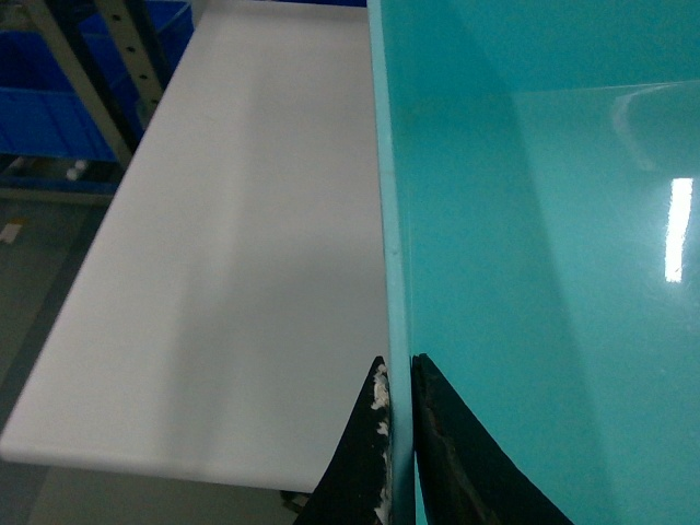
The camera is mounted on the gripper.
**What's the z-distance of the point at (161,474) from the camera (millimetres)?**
The distance from the camera to the point at (161,474) is 251 millimetres.

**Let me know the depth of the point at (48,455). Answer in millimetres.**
The point at (48,455) is at a depth of 253 millimetres.

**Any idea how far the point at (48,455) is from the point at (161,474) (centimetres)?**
From the point at (48,455) to the point at (161,474) it is 6.7 centimetres.

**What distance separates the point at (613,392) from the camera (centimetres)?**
From where the picture was taken, the point at (613,392) is about 16.9 centimetres away.

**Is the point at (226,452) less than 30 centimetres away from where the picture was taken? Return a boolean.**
true

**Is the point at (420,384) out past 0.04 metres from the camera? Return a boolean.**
true

